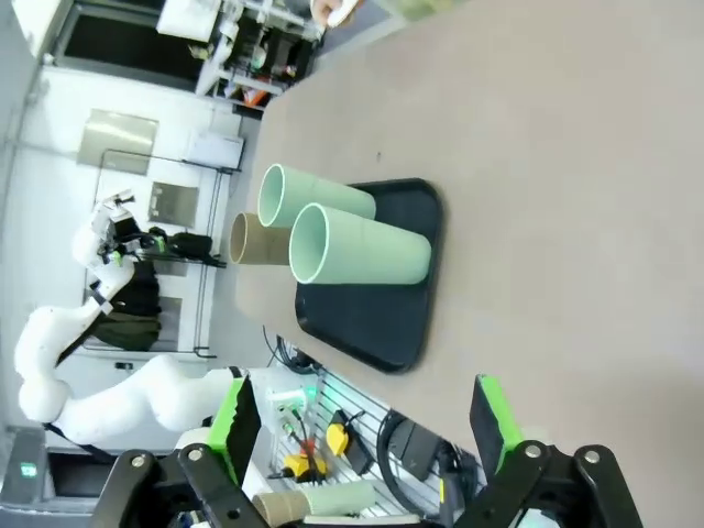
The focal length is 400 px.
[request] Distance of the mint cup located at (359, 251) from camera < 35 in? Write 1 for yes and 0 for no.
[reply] 1
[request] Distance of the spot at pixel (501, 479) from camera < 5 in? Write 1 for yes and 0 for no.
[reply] 1
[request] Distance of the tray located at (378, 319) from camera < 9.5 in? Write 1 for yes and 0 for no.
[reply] 0
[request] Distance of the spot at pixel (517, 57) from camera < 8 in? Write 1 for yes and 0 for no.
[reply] 0
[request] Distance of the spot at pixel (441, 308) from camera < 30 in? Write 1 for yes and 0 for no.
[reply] 1
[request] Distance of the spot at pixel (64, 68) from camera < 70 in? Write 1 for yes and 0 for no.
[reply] 0
